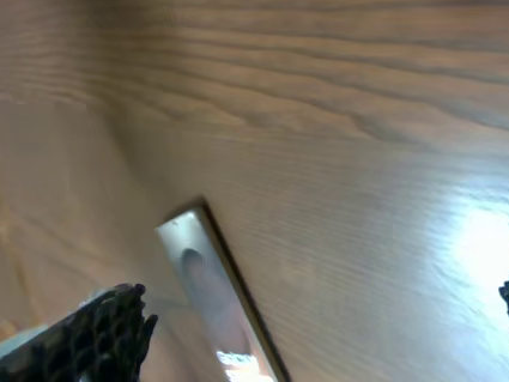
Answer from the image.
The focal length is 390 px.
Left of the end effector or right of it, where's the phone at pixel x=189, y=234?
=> left
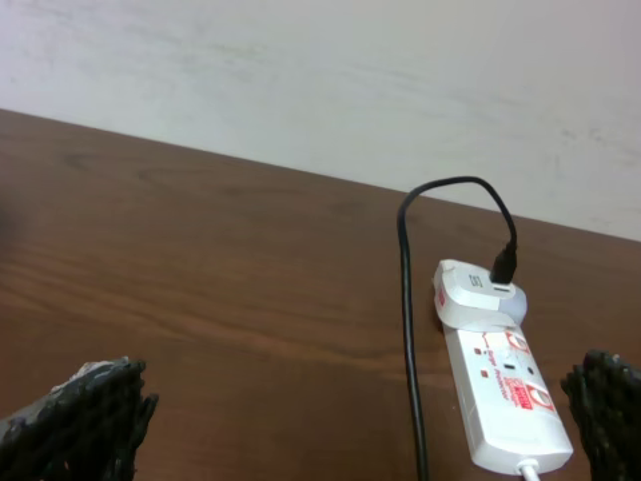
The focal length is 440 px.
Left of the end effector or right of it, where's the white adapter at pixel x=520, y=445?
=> right
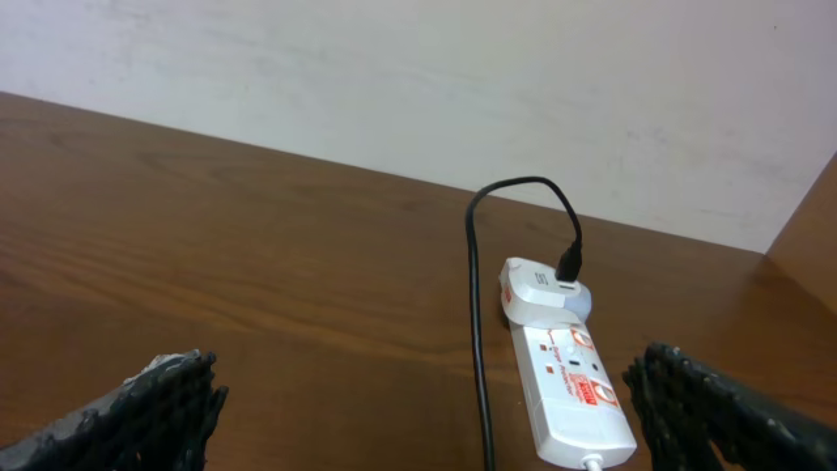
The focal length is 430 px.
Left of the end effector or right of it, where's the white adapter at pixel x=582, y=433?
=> right
